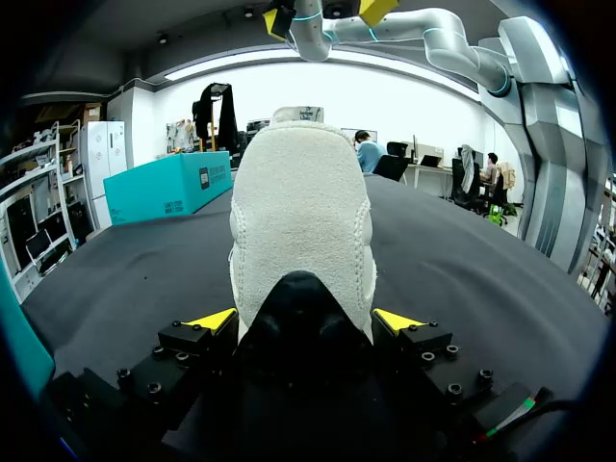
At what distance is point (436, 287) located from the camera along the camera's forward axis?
0.510 ft

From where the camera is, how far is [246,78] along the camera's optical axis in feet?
8.037

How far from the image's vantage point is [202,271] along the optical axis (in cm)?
19.4

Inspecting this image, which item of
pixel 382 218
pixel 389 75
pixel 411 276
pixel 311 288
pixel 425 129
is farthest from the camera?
pixel 425 129

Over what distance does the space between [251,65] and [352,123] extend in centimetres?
196.8

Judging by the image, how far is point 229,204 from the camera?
0.460 meters

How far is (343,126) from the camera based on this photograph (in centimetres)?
287.2

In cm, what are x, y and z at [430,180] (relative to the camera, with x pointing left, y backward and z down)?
(-245.3, -336.9, -109.7)

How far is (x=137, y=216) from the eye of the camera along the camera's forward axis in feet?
1.248

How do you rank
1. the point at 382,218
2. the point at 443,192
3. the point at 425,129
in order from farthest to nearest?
the point at 443,192, the point at 425,129, the point at 382,218

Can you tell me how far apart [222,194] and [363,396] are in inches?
24.55

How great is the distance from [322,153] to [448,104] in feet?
15.035

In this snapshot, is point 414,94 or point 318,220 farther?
point 414,94

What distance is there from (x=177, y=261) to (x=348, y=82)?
3.564 meters

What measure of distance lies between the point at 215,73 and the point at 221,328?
3.900 m

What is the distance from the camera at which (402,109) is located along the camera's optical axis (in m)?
2.745

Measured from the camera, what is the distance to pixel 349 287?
3.02 inches

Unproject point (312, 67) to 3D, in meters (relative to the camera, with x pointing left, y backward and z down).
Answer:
(-0.096, -2.452, -2.716)

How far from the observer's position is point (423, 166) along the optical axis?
2628 mm

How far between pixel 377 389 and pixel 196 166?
0.521 meters

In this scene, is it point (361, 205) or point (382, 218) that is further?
point (382, 218)

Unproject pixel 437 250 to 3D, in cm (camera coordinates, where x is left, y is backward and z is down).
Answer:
(-16.6, -21.9, 1.9)

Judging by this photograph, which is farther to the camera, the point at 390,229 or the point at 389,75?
the point at 389,75
